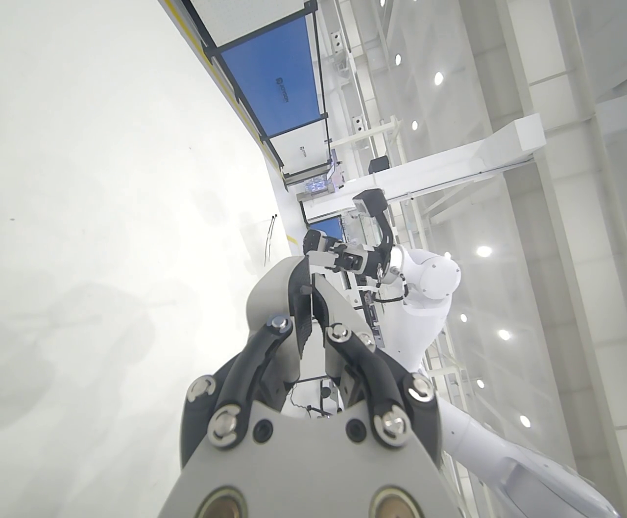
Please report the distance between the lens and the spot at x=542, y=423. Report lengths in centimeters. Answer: Close to 311.4 centimeters.
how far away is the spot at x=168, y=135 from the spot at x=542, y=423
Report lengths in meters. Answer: My estimate is 5.128 meters.
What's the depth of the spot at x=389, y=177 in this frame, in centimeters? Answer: The spot at x=389, y=177 sits about 305.8 centimeters away.
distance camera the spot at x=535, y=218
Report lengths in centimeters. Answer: 274.2 centimeters or so.
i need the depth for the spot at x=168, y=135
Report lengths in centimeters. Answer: Close to 24.4 centimeters.
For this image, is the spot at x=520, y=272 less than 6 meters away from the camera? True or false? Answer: true
